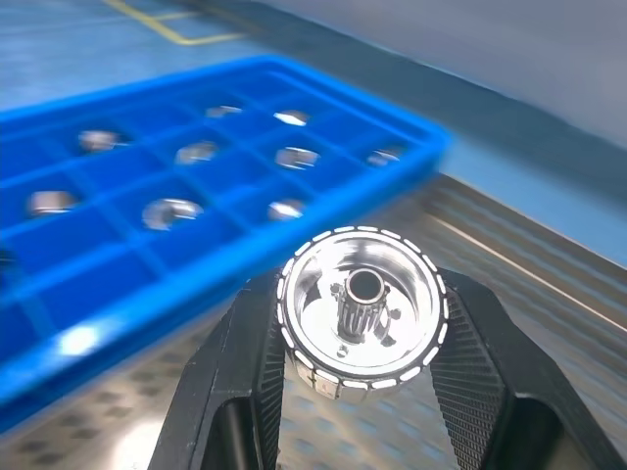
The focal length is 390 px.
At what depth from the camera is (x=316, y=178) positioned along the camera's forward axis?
0.301 m

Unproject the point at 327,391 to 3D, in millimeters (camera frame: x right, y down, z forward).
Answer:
(4, 33, 81)

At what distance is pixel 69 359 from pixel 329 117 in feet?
0.927

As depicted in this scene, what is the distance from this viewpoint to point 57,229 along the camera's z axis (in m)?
0.225

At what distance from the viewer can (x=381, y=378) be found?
0.074 m

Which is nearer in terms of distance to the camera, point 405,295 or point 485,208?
point 405,295

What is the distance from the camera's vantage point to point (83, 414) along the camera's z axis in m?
0.166

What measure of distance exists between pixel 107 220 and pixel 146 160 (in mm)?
69

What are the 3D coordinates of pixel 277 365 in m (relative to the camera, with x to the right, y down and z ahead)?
(-0.006, 0.025, 0.074)

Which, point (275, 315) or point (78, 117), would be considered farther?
point (78, 117)

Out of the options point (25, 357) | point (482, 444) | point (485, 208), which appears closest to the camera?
point (482, 444)

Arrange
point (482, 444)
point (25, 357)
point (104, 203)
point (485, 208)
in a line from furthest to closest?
point (485, 208)
point (104, 203)
point (25, 357)
point (482, 444)

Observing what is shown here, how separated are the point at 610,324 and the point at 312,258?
27.3 centimetres

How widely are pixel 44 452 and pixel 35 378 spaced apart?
0.124ft

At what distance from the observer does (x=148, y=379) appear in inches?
6.97

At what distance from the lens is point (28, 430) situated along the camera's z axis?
0.522 ft

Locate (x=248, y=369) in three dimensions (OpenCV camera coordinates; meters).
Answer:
(-0.010, 0.022, 0.063)

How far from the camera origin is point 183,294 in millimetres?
175

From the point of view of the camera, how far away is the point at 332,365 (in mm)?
76

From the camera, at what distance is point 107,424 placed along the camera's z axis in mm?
166

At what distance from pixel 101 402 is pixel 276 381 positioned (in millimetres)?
137

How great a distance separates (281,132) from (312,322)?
0.273 m
